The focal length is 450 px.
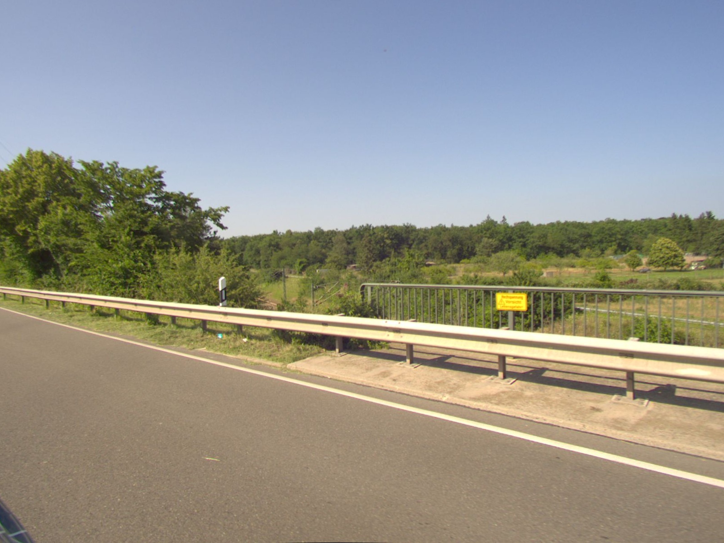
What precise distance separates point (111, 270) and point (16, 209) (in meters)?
15.2

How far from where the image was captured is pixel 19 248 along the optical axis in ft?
99.6

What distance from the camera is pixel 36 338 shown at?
381 inches

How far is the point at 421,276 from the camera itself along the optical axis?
77.3 metres

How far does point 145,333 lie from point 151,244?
1282cm

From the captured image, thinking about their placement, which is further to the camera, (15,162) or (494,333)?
(15,162)

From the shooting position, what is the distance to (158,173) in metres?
23.3

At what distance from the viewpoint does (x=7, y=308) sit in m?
17.7

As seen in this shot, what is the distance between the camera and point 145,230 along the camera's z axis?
70.4ft

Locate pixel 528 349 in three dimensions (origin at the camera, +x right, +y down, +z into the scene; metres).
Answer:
(17.62, 8.02, 48.96)

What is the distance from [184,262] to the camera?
16.9 m

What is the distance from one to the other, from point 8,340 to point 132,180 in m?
15.8

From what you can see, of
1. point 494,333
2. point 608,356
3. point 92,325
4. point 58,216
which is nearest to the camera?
point 494,333

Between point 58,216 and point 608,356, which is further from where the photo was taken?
point 608,356

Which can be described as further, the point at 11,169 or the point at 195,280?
the point at 11,169

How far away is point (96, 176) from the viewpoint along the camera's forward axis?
856 inches

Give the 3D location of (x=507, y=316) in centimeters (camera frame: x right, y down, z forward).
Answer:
(1647, 498, 5238)

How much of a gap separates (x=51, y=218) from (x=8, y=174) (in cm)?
539

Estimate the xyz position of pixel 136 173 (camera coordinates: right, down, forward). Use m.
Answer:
(-12.35, -5.21, 24.10)

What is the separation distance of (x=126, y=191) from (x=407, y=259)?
5888 centimetres

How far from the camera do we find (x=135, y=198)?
22979mm

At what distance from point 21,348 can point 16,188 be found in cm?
2620

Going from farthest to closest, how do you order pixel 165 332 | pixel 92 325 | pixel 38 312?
pixel 38 312 → pixel 92 325 → pixel 165 332
